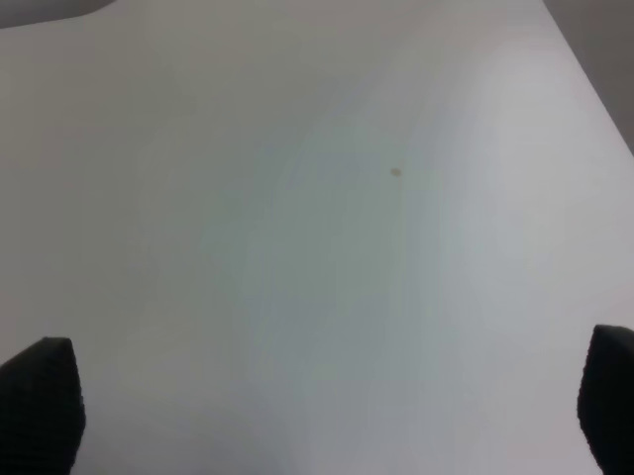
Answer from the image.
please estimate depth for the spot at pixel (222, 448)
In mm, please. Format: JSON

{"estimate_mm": 305}

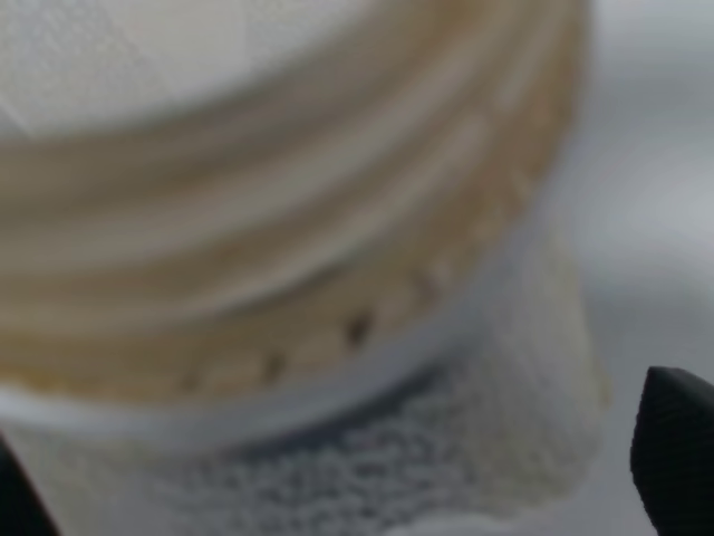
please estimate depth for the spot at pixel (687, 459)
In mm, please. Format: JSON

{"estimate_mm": 109}

